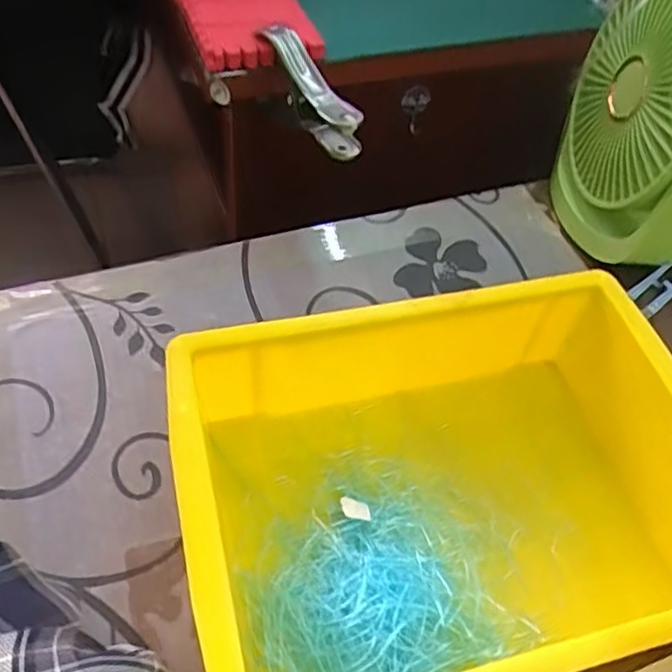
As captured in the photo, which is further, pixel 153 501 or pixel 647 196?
pixel 647 196

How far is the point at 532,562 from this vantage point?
1.082ft

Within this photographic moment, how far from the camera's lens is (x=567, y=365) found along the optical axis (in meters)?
0.389

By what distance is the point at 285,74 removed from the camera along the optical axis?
40.8 centimetres

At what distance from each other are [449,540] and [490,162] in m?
0.367

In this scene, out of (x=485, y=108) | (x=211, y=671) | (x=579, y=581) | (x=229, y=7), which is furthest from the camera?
(x=485, y=108)

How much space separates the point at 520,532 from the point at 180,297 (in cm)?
24.3

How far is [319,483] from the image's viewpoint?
1.117 feet

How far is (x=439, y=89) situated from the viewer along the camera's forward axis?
1.688ft

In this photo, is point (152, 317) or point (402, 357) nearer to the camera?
point (402, 357)

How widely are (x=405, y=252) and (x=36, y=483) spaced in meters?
0.272

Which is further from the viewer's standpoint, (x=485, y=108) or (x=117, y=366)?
(x=485, y=108)

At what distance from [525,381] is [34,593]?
0.277 meters

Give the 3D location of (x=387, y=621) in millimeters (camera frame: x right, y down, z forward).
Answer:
(22, 124, 283)

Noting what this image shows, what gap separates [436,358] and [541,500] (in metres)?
0.095

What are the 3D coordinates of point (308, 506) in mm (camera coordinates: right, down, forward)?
(-14, 87, 332)

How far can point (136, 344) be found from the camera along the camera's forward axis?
15.52 inches

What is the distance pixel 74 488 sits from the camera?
33.9 cm

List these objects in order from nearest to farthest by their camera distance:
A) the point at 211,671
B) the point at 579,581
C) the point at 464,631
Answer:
1. the point at 211,671
2. the point at 464,631
3. the point at 579,581

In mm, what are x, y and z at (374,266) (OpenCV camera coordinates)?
(26, -47, 444)

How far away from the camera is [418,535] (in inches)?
12.76

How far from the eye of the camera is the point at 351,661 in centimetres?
27.9

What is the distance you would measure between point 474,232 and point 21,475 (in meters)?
0.325
